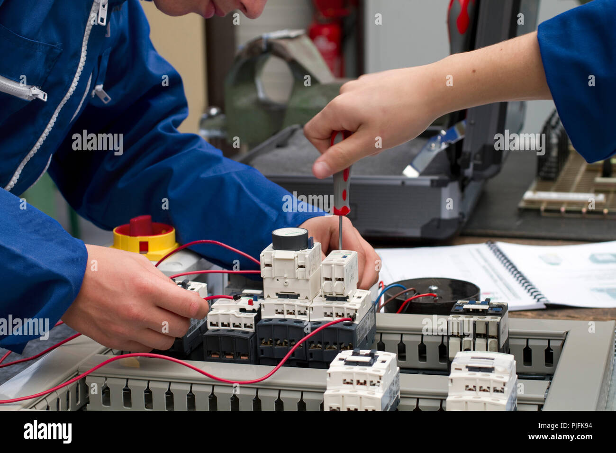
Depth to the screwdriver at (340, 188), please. It's roughly 1.31 meters from the lens.
